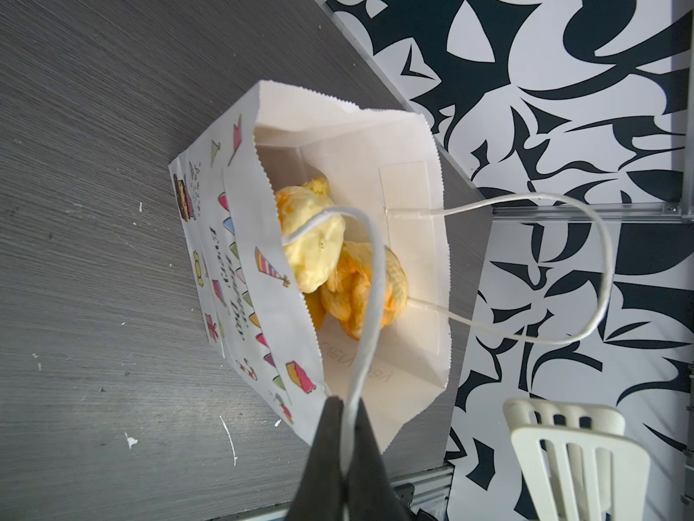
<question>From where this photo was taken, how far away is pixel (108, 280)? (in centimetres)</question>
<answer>29.7</answer>
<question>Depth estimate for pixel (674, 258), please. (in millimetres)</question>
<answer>686</answer>
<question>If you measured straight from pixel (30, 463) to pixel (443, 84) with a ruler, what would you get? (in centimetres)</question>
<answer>75.5</answer>
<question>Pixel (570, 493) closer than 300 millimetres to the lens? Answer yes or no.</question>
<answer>yes</answer>
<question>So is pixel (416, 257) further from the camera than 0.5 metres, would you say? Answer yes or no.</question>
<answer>no</answer>
